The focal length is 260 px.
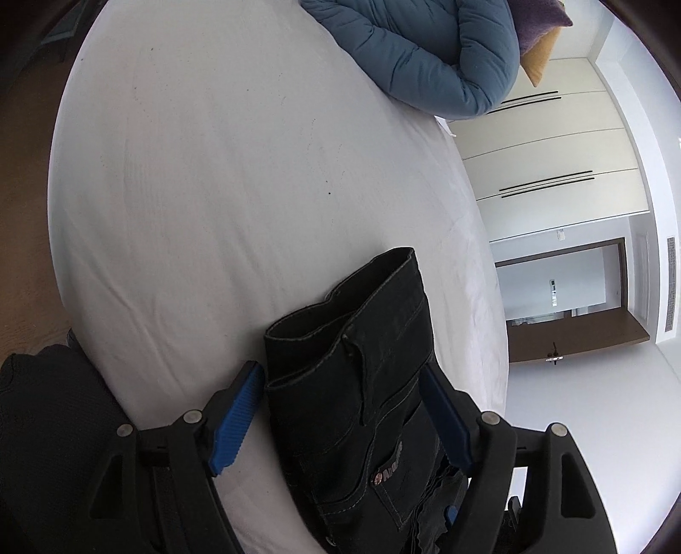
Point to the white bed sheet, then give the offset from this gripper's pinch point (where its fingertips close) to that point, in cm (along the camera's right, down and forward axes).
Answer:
(221, 179), offset (-5.9, -9.3, -1.7)

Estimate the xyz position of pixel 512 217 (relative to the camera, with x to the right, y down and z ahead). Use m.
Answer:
(1.566, -0.696, 1.928)

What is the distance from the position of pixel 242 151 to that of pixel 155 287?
0.089 meters

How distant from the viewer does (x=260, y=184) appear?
5.26 inches

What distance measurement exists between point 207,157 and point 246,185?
2.7 cm

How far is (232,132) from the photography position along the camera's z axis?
0.390 feet

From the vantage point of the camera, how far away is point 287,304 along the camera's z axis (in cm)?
13.8

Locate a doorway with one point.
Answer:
(566, 290)

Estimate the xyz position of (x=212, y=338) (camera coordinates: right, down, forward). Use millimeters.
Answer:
(-54, 18, 102)

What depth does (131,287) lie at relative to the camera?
0.076 metres

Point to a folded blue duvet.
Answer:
[425,51]

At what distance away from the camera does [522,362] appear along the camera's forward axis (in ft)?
6.702

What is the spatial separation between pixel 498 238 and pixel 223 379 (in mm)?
2553

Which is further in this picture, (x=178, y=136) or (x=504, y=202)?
(x=504, y=202)

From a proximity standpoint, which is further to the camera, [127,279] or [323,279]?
[323,279]

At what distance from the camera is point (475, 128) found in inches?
70.30

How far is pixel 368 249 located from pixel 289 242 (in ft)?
0.287

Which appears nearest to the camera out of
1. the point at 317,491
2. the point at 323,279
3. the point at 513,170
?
the point at 317,491

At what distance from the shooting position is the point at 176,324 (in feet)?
0.294

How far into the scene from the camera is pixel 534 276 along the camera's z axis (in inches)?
102.96
